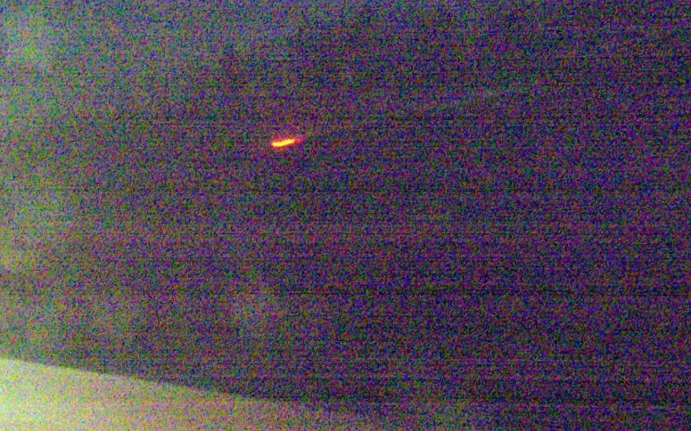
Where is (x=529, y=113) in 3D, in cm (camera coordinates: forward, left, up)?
(3606, -727, 394)

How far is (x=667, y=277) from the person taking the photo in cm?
387

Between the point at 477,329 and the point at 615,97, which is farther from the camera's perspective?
the point at 615,97

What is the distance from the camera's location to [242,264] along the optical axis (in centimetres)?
549

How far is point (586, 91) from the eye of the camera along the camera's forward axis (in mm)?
34586

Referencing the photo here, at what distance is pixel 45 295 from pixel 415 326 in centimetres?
329

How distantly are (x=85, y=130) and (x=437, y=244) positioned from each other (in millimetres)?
72437

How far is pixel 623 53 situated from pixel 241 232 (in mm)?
31541

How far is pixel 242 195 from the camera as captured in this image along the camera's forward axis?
5.40m

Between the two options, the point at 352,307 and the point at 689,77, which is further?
the point at 689,77

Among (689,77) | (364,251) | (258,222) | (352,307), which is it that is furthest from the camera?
(689,77)

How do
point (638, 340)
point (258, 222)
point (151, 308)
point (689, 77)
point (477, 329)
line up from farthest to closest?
point (689, 77), point (258, 222), point (151, 308), point (477, 329), point (638, 340)

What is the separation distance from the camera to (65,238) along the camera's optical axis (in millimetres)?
38742

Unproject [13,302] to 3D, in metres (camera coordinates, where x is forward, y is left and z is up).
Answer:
(6.35, 2.42, -0.62)

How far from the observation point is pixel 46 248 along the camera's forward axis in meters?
46.6

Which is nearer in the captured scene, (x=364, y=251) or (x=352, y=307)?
(x=352, y=307)

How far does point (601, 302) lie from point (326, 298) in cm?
146

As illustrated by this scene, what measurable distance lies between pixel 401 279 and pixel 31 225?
46.0 meters

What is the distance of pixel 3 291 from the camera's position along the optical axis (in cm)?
656

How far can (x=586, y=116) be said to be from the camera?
32489 millimetres

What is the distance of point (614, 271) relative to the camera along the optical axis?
401 cm

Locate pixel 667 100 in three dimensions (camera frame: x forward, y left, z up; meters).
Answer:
(29.83, -10.46, 3.67)

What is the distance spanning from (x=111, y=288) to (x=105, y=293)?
0.08m
